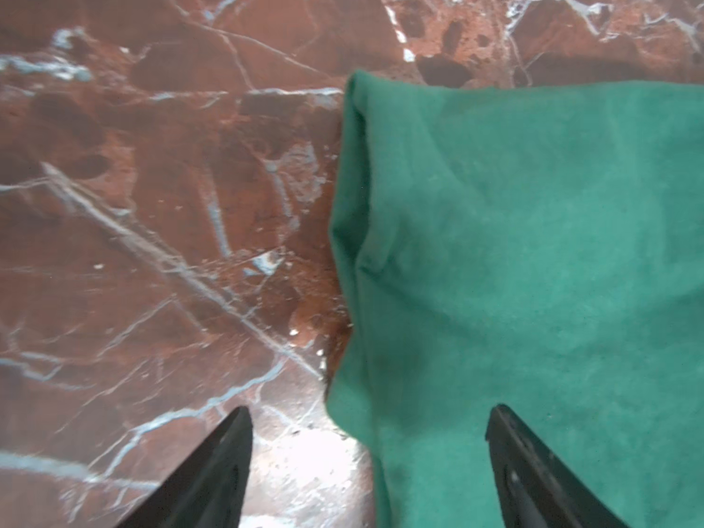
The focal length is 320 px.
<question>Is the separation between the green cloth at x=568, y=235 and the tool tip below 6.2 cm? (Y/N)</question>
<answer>N</answer>
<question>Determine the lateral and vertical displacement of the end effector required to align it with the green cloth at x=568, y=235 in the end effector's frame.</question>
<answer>right by 8.6 cm and up by 3.0 cm</answer>
